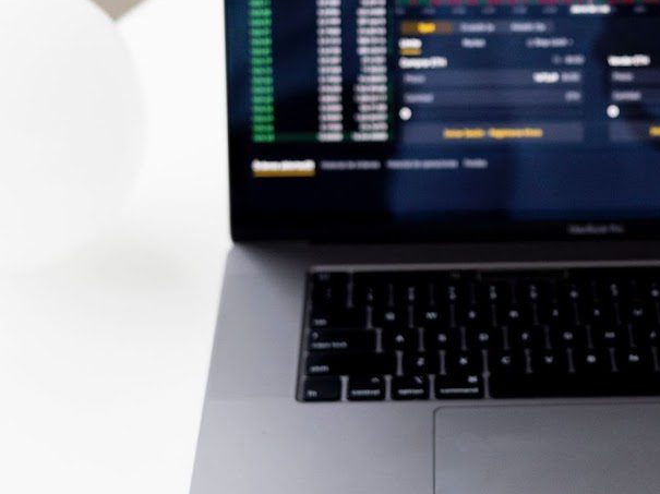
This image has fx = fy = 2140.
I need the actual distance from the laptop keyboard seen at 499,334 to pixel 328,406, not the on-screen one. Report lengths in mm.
81

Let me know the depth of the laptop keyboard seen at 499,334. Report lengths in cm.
89.3

